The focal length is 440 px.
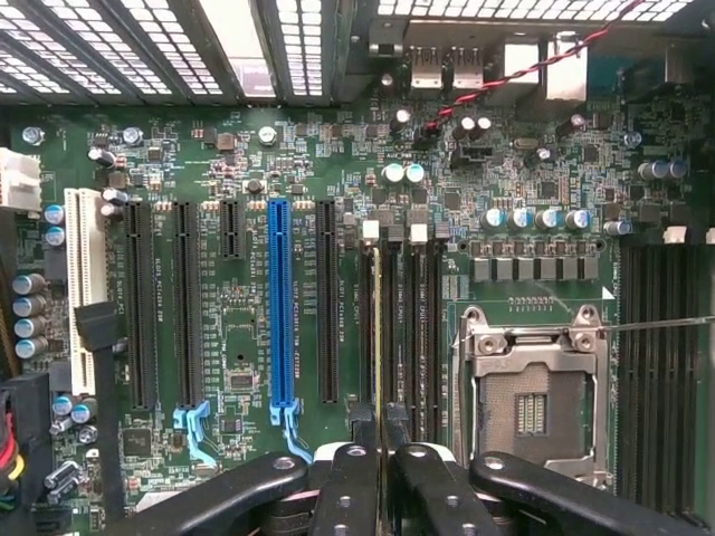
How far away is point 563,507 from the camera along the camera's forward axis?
0.085 metres

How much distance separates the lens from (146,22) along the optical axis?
0.408ft

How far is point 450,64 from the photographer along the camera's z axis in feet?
0.612

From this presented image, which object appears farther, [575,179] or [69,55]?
[575,179]

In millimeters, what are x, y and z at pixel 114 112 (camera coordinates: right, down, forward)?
(-106, -71, 190)

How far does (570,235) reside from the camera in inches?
8.14

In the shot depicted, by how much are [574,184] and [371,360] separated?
126mm

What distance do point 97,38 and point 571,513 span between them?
17.6cm

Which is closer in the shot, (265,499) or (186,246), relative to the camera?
(265,499)

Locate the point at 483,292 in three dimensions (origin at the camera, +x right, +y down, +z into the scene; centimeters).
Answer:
(5.9, 0.9, 20.5)

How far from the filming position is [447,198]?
0.201 metres

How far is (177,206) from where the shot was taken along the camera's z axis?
0.184 m

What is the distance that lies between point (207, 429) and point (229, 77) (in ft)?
0.494

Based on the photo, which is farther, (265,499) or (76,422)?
(76,422)

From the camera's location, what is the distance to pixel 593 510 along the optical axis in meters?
0.083

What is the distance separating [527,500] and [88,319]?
0.542 feet

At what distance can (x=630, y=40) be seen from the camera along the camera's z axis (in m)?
0.178
